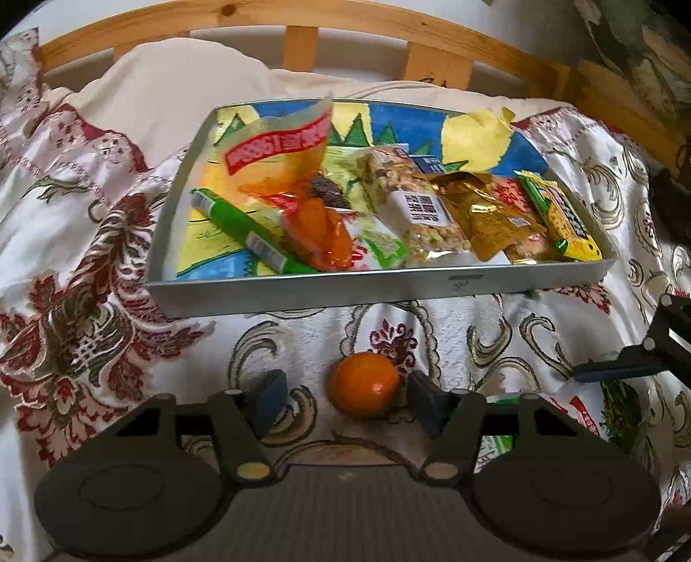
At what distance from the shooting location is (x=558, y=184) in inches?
10.49

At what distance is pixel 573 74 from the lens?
388mm

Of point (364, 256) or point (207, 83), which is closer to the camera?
point (364, 256)

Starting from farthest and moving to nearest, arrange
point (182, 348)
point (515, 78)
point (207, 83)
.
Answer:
point (515, 78) → point (207, 83) → point (182, 348)

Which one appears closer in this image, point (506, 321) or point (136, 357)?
point (136, 357)

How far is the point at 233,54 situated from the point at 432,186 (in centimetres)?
31.2

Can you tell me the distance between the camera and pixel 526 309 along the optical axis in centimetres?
19.9

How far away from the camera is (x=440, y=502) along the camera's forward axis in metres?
0.05

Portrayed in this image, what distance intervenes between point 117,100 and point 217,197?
221mm

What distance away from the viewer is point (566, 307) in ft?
0.64

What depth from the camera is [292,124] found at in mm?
127

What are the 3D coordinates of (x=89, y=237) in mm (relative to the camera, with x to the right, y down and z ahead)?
(-204, -50, 188)

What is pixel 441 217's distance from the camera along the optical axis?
20.3cm

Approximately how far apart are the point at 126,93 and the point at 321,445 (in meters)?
0.40

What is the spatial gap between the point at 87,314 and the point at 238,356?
10.2cm

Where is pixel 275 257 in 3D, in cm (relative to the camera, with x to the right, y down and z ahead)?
(-4.4, -2.6, 19.2)

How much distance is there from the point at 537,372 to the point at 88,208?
352mm

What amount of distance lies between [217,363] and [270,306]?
0.04 metres

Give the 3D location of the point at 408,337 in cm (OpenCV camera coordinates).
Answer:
(3.6, 2.1, 18.4)

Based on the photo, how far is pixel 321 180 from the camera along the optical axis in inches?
9.91

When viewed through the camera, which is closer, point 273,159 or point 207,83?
point 273,159

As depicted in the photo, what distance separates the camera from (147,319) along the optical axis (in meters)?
0.17

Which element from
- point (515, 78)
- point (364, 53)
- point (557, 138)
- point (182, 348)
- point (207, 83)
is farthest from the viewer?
point (515, 78)
